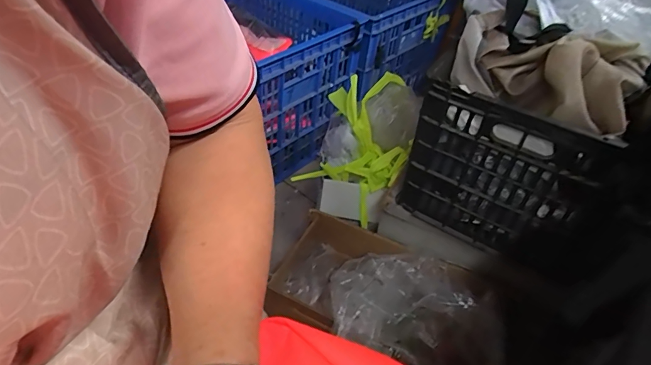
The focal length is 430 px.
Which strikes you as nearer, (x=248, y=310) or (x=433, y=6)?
(x=248, y=310)

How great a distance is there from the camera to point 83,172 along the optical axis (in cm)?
18.2

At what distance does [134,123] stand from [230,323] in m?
0.110

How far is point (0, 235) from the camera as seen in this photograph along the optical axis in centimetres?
14.0

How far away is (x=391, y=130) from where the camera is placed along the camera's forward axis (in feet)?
3.388

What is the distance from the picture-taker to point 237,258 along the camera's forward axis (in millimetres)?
243

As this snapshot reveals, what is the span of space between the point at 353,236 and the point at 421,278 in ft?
0.561

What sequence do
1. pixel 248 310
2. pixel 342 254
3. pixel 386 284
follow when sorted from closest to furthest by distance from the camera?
pixel 248 310 < pixel 386 284 < pixel 342 254

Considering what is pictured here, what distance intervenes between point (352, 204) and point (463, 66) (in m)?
0.426

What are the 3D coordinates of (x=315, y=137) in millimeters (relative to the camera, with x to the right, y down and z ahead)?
(-37, -161, 1513)

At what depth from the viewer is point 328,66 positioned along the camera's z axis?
138.0 centimetres

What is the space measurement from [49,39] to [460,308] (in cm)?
72.8

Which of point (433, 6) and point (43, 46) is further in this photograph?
point (433, 6)

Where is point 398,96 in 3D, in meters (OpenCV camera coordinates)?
(0.179, -0.212, 1.050)

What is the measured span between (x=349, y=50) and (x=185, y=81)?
1201 millimetres

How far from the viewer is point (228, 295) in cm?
22.9

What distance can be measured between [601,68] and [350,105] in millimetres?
554

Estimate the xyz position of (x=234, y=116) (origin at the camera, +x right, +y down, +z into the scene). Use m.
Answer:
(-0.061, -0.044, 0.284)

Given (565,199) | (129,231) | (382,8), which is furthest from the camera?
(382,8)

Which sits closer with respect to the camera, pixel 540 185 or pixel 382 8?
pixel 540 185

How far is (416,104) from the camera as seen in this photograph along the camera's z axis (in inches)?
38.44

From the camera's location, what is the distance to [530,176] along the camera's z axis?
661mm

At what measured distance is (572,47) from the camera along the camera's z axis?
59.2 centimetres
